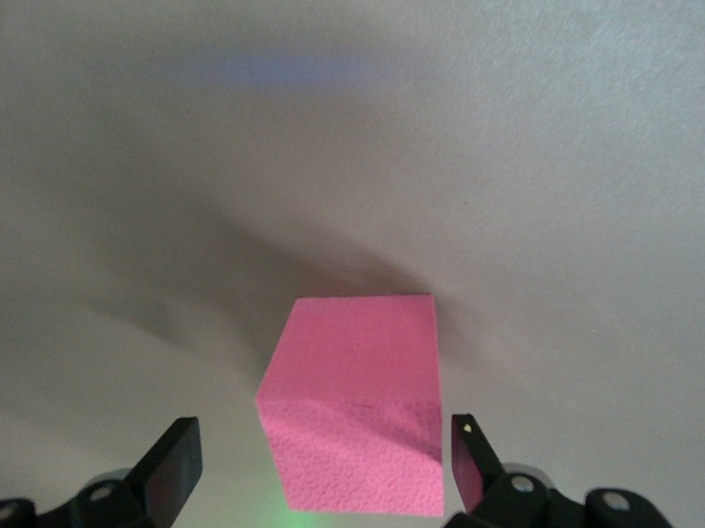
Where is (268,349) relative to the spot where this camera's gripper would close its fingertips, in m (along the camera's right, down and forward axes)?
(-0.029, -0.021, 0.033)

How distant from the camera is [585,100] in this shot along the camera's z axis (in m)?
0.134

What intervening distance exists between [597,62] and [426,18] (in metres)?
0.054

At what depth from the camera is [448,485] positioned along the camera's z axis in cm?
22.8

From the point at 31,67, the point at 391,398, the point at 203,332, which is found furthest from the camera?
the point at 203,332

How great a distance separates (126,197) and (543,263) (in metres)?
0.165

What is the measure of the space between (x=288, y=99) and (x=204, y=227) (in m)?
0.061

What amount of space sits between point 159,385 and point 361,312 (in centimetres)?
12.3

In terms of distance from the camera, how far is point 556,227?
155mm

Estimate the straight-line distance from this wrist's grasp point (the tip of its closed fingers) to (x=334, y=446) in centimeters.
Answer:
3.0

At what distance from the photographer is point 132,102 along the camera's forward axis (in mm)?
149

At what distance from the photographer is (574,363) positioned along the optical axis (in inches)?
7.24

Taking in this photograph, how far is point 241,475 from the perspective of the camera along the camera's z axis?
0.246 m

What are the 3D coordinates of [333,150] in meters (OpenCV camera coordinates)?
(-0.008, -0.041, 0.150)

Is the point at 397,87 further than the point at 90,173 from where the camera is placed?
No

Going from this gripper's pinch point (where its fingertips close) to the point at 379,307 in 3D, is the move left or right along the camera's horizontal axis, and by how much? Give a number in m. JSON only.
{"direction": "right", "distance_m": 0.020}

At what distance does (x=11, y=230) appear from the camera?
0.180m

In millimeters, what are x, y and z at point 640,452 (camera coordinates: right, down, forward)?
(139, 91, 205)

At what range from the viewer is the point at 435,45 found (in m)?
0.131

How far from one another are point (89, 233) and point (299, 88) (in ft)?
0.357

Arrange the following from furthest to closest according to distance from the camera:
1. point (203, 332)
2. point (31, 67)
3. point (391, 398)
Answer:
point (203, 332) → point (31, 67) → point (391, 398)

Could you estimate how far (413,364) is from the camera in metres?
0.136

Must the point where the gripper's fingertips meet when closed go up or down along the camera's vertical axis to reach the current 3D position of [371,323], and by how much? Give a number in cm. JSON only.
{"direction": "up", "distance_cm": 3.8}

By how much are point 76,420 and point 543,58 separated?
0.285m

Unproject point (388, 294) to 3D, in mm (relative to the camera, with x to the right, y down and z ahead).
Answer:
(14, 12, 176)

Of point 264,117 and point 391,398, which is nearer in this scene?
point 391,398

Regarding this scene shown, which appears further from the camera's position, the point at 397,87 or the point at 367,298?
the point at 367,298
